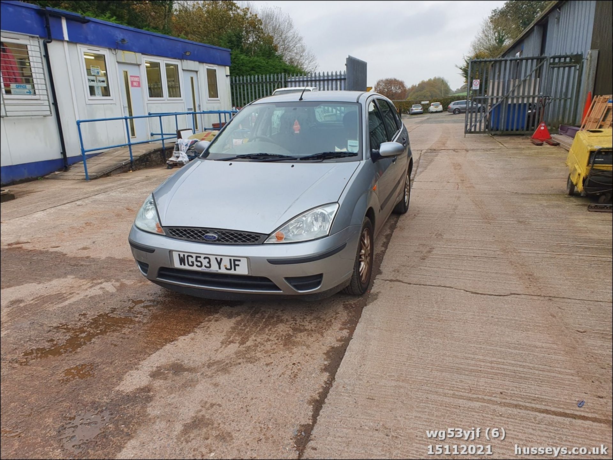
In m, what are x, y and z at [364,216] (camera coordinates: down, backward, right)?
(-0.10, -3.43, 0.45)

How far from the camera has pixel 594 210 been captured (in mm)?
1628

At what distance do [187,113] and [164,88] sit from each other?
314 centimetres

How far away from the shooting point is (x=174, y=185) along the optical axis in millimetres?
3568

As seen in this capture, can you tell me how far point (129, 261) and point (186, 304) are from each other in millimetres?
1346

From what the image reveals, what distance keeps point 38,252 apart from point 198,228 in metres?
2.83

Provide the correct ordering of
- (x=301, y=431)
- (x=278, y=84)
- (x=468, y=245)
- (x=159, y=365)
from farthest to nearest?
(x=278, y=84), (x=468, y=245), (x=159, y=365), (x=301, y=431)

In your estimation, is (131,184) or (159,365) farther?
(131,184)

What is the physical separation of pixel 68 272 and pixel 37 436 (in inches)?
96.5

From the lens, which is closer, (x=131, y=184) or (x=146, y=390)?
(x=146, y=390)

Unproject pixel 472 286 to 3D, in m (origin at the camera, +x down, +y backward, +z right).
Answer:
(0.47, -3.62, 1.38)

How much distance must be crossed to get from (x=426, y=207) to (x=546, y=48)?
13474 mm

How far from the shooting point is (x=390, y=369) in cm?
260

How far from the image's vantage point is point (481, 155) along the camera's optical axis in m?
11.2

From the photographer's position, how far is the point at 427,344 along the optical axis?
111 inches

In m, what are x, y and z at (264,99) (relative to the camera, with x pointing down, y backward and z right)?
(-1.44, -4.79, -0.47)

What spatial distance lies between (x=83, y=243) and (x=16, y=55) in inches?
123

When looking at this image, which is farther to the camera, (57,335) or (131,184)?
(131,184)

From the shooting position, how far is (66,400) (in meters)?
2.38

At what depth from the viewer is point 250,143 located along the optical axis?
164 inches

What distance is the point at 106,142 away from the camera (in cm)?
1116

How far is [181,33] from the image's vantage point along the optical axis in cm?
2833

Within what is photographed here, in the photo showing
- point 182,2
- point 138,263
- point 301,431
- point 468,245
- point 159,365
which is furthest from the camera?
point 182,2
